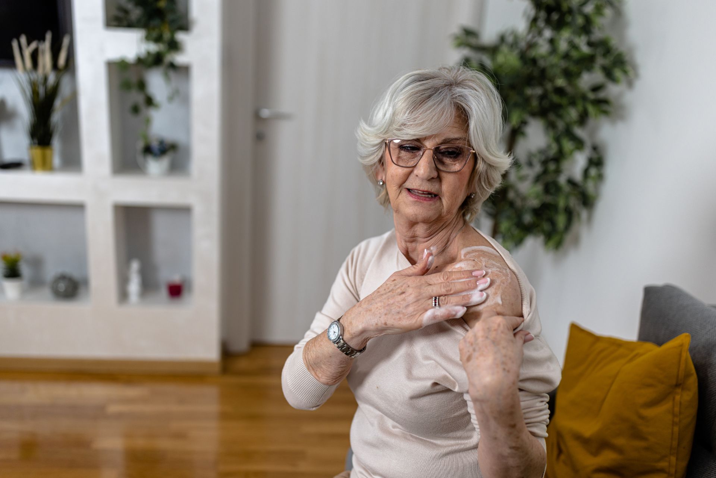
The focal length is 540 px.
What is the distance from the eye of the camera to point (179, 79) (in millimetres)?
2570

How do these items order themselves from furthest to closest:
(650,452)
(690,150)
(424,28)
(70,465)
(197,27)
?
(424,28), (197,27), (70,465), (690,150), (650,452)

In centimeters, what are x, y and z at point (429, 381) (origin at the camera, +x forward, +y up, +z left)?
(103, -27, -14)

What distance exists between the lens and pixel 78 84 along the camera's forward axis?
229 cm

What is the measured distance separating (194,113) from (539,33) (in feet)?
4.75

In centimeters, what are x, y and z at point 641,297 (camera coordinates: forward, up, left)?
(175, -19, -91)

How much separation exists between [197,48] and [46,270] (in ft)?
4.54

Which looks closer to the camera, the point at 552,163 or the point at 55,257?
the point at 552,163

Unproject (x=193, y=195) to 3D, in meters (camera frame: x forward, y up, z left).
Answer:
(2.42, 0.19, 0.73)

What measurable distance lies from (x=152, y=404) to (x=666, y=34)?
7.75ft

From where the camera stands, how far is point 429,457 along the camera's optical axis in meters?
1.07

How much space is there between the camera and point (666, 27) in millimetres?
1678

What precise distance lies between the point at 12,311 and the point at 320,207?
1.52 metres

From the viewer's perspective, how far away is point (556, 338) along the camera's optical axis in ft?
7.72

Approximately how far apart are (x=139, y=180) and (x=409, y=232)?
167 cm

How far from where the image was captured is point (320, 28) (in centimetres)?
263

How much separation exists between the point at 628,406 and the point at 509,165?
532mm

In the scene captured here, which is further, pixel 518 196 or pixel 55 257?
pixel 55 257

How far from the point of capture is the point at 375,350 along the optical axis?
1114mm

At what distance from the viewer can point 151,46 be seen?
2.28 metres

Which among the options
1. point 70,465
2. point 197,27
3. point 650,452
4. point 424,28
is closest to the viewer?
point 650,452

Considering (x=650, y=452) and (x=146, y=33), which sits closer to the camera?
(x=650, y=452)

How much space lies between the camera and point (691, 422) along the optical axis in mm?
1030
